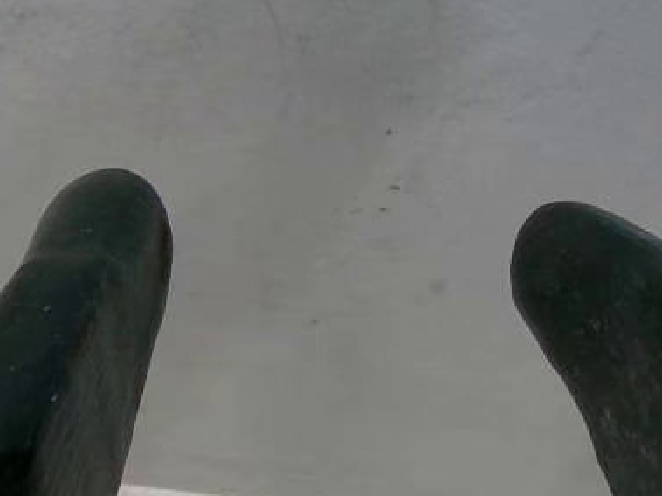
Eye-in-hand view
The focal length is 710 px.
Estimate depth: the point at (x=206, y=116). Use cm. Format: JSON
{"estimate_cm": 39.8}
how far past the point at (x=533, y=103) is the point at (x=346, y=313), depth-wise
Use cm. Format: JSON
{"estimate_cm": 13.5}
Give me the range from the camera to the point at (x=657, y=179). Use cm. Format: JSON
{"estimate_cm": 40.1}
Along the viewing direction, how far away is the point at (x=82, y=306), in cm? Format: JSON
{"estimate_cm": 6.9}
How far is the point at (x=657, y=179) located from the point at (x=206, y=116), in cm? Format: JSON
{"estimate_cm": 25.6}
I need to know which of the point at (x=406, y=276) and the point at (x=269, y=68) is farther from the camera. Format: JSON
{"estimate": "point at (x=406, y=276)"}
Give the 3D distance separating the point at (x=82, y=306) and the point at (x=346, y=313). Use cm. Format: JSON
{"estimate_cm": 44.4}
